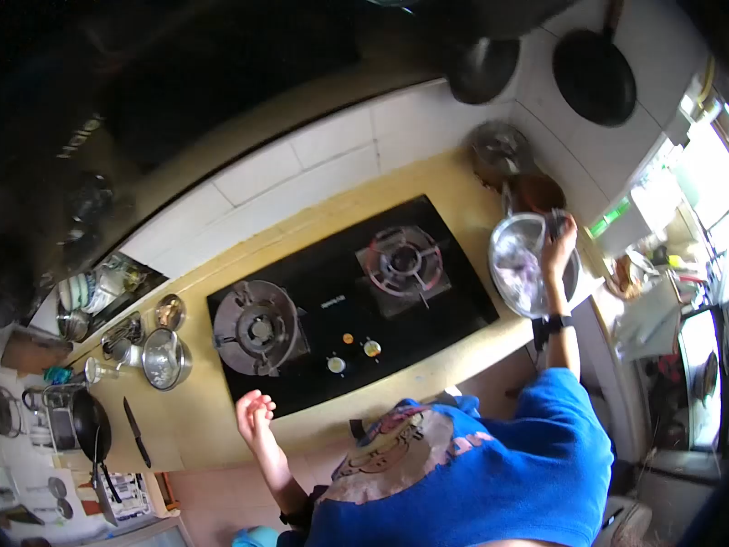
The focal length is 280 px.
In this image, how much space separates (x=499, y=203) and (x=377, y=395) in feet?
2.21

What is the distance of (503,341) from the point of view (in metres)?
0.64

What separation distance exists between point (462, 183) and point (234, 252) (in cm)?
72.8

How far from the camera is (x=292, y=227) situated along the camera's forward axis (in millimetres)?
791

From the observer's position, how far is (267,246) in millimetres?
805

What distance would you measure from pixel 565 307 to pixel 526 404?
0.846ft

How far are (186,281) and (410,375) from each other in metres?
0.74

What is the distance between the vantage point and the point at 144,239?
562 millimetres

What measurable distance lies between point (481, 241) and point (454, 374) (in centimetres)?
37.6

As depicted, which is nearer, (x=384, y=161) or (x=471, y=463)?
(x=471, y=463)

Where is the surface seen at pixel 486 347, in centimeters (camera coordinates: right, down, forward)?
(31.0, 18.6, 64.4)

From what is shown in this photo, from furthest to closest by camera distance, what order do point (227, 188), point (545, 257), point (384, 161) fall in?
1. point (384, 161)
2. point (227, 188)
3. point (545, 257)

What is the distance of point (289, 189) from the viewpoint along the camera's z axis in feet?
2.25

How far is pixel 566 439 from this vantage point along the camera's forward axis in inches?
7.20

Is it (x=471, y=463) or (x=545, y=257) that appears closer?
(x=471, y=463)

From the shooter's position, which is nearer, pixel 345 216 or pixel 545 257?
pixel 545 257

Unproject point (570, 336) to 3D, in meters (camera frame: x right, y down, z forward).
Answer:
(0.380, 0.112, 0.402)

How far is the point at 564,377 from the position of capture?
12.84 inches

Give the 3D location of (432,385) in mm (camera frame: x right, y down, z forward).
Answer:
(167, 270, 631)

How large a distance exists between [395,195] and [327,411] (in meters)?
0.63

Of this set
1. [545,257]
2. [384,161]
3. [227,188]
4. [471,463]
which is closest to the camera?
[471,463]

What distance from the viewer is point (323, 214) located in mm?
785

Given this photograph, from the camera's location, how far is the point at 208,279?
2.598 ft
